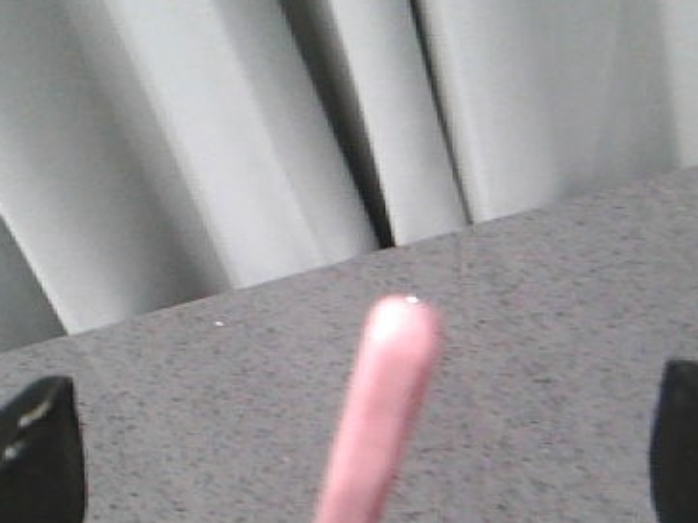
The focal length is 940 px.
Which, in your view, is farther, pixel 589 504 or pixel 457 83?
pixel 457 83

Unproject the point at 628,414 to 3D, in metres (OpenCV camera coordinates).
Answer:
(0.105, 0.057, 0.362)

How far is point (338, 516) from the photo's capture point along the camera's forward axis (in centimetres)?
12.4

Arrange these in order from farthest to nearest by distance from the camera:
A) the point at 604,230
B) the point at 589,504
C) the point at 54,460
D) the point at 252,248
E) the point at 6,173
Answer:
the point at 252,248 > the point at 6,173 > the point at 604,230 > the point at 589,504 > the point at 54,460

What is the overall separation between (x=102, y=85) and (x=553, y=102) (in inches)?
9.44

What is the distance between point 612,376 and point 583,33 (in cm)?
18.2

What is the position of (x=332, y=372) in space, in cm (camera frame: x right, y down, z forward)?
(-0.7, 5.1, 44.1)

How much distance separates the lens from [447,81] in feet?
1.526

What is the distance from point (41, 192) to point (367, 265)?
7.01 inches

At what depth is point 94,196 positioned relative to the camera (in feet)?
1.718

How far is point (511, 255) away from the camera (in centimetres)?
46.9

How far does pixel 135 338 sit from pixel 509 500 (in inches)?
9.85

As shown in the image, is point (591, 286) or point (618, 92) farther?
point (618, 92)

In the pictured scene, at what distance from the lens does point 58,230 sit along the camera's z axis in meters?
0.519

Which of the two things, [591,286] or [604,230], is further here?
[604,230]

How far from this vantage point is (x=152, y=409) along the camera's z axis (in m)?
0.466

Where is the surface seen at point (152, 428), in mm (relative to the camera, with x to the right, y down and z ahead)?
(-92, 77, 453)

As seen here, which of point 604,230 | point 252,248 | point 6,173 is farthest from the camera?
point 252,248

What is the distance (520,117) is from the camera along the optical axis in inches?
18.75

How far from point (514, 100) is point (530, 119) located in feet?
0.047

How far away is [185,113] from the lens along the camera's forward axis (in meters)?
0.488

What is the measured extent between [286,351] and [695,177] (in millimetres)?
222

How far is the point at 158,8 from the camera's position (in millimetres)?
449
